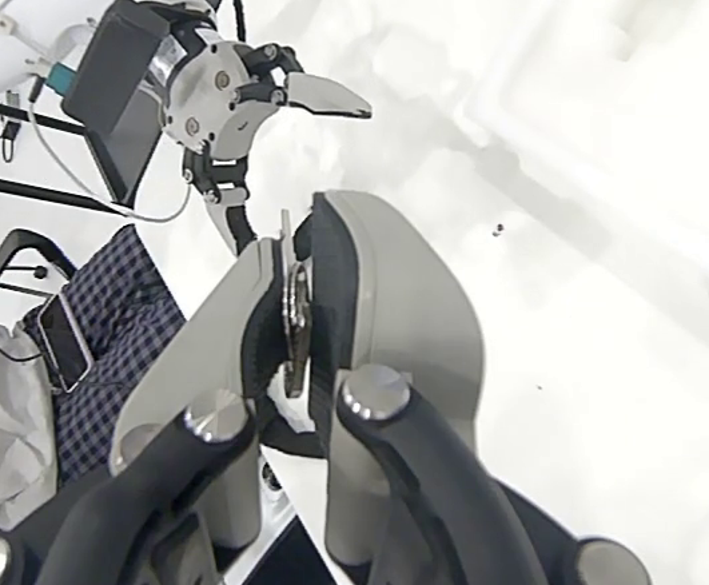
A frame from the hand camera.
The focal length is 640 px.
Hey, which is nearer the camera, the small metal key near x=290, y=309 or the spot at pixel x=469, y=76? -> small metal key near x=290, y=309
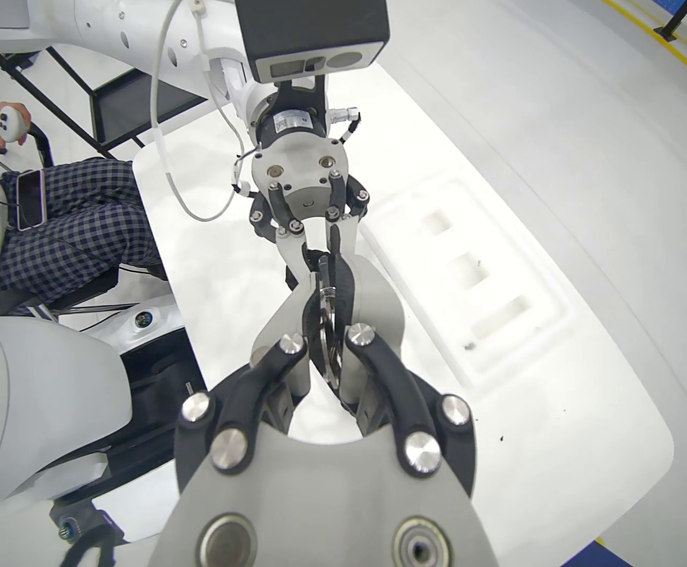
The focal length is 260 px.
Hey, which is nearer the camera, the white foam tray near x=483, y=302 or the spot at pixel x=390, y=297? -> spot at pixel x=390, y=297
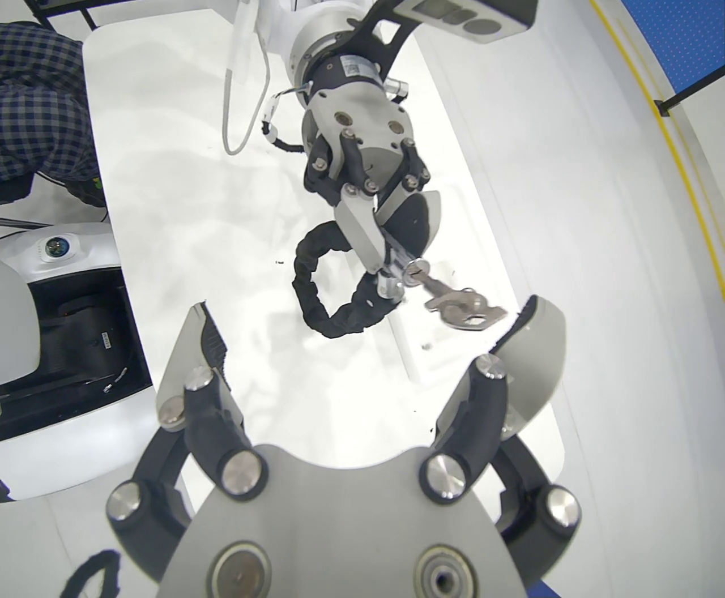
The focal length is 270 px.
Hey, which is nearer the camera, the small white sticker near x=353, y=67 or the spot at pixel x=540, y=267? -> small white sticker near x=353, y=67
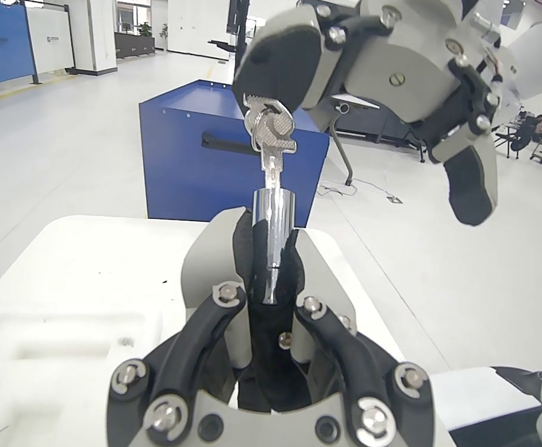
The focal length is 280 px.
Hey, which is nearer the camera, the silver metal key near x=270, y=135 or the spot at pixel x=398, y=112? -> silver metal key near x=270, y=135
